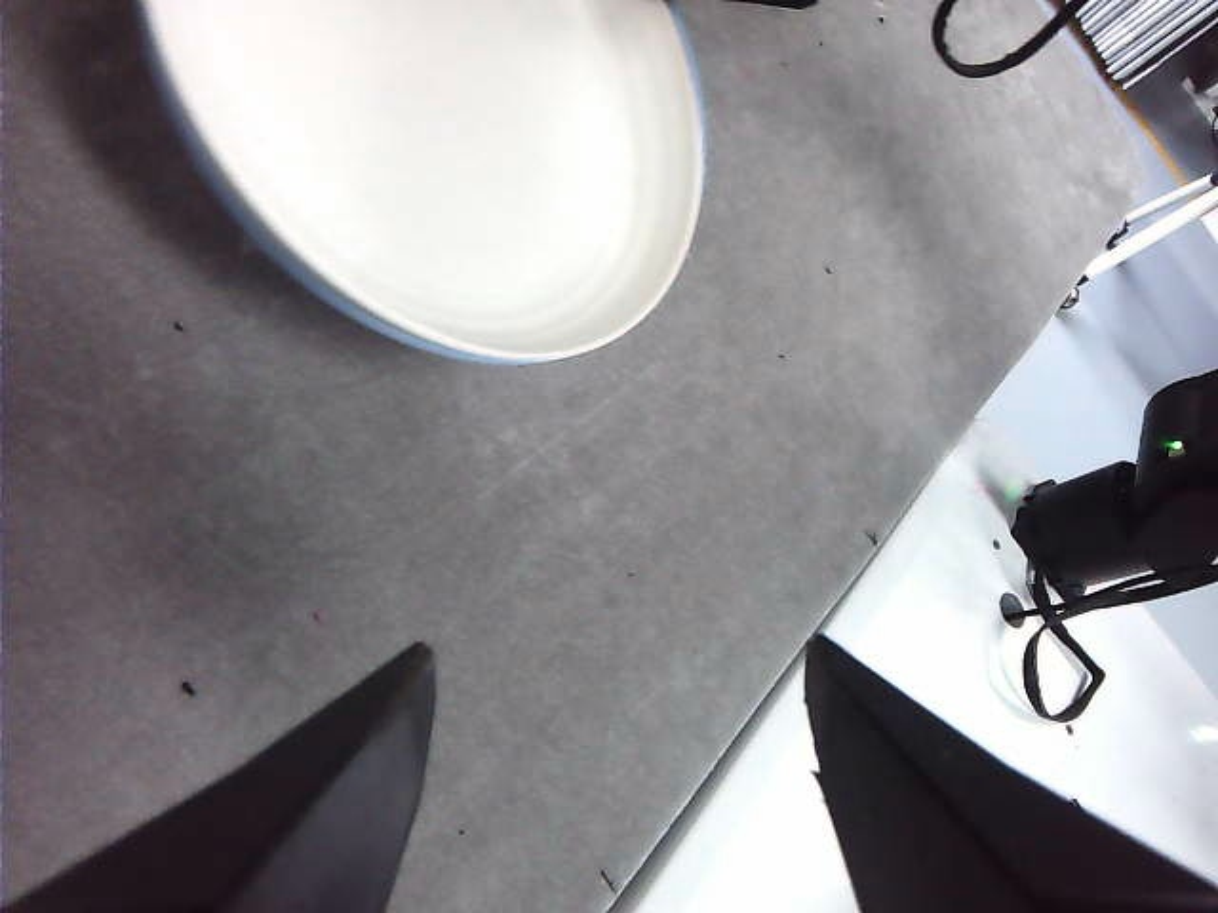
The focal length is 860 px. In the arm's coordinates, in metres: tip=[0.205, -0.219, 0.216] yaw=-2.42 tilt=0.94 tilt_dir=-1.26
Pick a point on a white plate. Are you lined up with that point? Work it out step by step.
White plate: pixel (471, 172)
Going straight down, the gripper lands at: (339, 803)
Gap right in the picture ≈ 0.009 m
Gap up in the picture ≈ 0.233 m
Picture right, in the arm's axes = (cos(yaw), sin(yaw)) = (cos(-2.42), sin(-2.42)) = (-0.751, -0.661)
Picture up, in the arm's axes = (-sin(yaw), cos(yaw)) = (0.661, -0.751)
Move = gap right · picture right + gap up · picture up = 0.009 · (-0.751, -0.661) + 0.233 · (0.661, -0.751) = (0.147, -0.181) m
Goal = tip + move = (0.205, -0.219) + (0.147, -0.181) = (0.352, -0.400) m
Length of the move = √(0.147² + (-0.181)²) = 0.233 m
Lined up (within 0.02 m)? 0.233 ≥ 0.02, so no
